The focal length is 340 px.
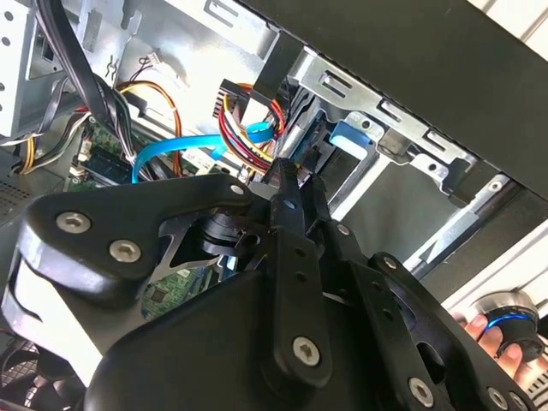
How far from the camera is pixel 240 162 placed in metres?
0.321

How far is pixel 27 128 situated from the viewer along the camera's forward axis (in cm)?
21.7

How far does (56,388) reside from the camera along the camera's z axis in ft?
1.053

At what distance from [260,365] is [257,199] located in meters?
0.063

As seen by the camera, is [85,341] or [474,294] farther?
[474,294]

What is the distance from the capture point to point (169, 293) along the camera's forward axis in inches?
16.08

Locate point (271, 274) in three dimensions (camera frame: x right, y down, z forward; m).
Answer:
(0.000, 0.017, 0.083)

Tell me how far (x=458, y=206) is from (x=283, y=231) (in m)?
0.089

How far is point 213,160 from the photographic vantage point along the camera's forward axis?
0.270 m

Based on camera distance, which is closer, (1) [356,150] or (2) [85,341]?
(2) [85,341]

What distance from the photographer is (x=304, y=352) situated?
63 millimetres

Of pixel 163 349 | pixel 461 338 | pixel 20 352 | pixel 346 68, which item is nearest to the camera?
pixel 163 349

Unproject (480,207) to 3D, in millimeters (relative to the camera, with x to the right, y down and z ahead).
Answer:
(89, 2, 144)

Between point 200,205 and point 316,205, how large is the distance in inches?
2.13

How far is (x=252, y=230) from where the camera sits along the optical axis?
0.358 ft

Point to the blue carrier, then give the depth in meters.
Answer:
(351, 132), 0.142 meters

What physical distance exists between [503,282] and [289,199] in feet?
1.210

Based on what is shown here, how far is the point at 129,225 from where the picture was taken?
3.00 inches
